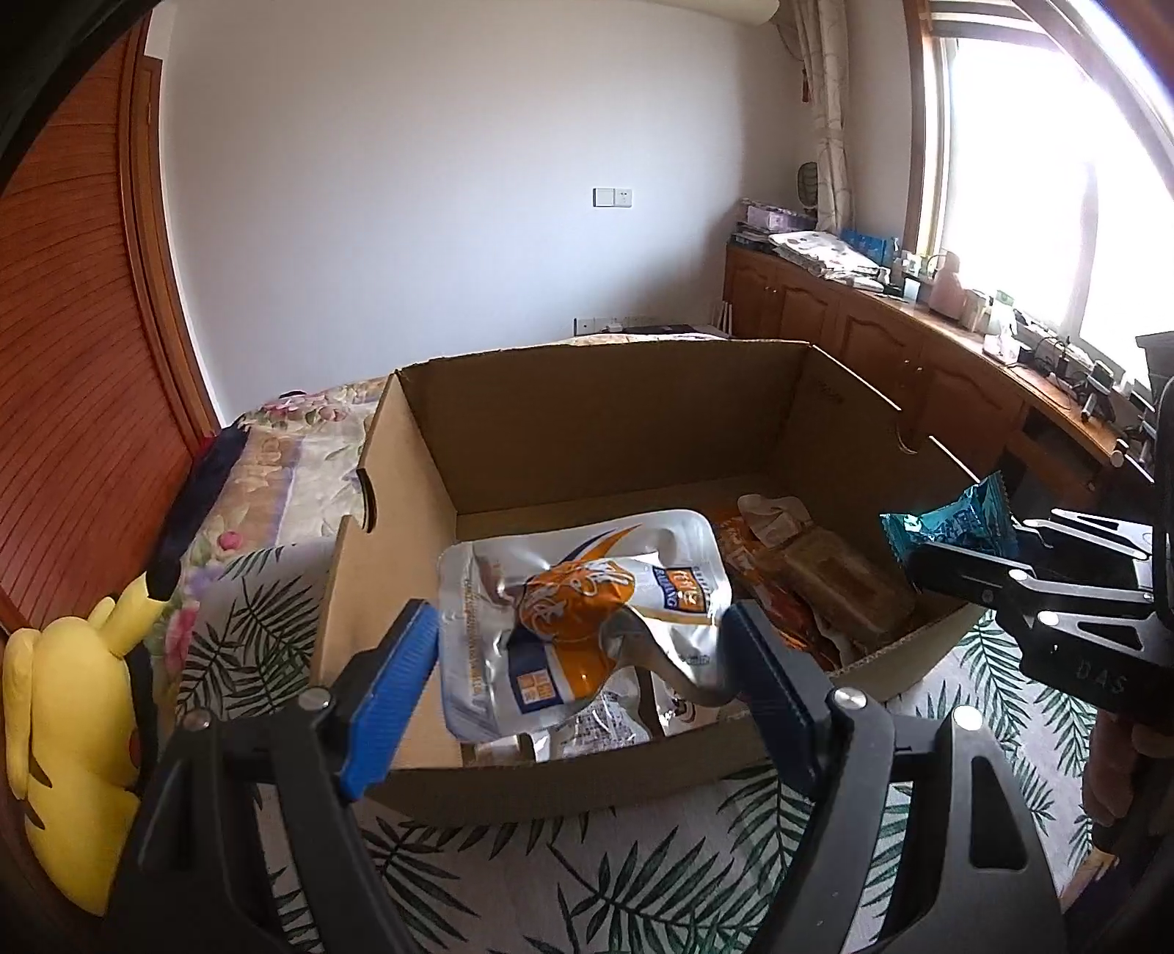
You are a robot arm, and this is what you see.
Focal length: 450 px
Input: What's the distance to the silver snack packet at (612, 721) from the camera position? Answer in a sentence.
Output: The estimated depth of the silver snack packet at (612, 721) from the camera is 0.196 m.
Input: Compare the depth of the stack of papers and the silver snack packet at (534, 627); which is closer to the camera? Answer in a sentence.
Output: Weighing the stack of papers against the silver snack packet at (534, 627) for camera distance, the nearer is the silver snack packet.
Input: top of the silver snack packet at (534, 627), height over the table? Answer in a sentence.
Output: Measured up from the table, the highest point of the silver snack packet at (534, 627) is at 0.142 m.
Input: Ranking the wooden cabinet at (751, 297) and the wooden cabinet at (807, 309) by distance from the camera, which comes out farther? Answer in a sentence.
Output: Given the wooden cabinet at (751, 297) and the wooden cabinet at (807, 309), the farther one from the lens is the wooden cabinet at (751, 297).
